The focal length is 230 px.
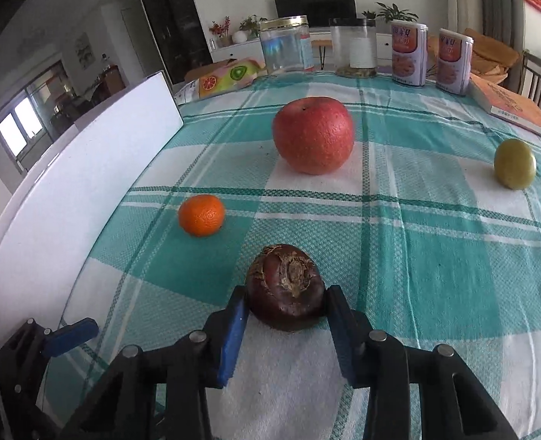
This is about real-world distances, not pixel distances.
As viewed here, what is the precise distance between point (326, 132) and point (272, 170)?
0.07 m

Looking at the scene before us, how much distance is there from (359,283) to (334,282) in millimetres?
15

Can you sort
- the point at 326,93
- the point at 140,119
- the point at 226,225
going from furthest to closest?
the point at 326,93 → the point at 140,119 → the point at 226,225

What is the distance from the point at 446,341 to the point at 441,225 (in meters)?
0.08

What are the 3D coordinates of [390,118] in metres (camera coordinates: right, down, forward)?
(0.139, -0.121, 0.229)

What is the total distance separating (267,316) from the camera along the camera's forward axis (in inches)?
4.10

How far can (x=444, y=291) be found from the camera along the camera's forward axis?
104mm

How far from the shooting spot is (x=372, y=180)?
0.17 m

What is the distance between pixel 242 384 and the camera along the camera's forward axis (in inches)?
3.92

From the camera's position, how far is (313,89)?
0.32 meters

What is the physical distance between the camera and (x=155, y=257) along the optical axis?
0.557ft

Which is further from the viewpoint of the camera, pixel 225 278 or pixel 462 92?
pixel 462 92

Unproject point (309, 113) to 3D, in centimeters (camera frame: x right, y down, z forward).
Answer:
(2.7, -7.7, 15.3)

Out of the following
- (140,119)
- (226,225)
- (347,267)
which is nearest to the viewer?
(347,267)

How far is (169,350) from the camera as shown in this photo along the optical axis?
0.231ft

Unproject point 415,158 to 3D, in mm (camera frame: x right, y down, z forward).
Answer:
(131, -59, 179)

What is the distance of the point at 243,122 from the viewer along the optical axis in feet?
0.93

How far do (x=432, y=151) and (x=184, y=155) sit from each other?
0.27m

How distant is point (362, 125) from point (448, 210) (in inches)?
5.36

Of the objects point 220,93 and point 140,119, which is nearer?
point 140,119

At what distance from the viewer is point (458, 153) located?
17.4cm

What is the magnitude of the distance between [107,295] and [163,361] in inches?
5.42

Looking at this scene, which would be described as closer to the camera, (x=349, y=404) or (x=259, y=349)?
(x=349, y=404)
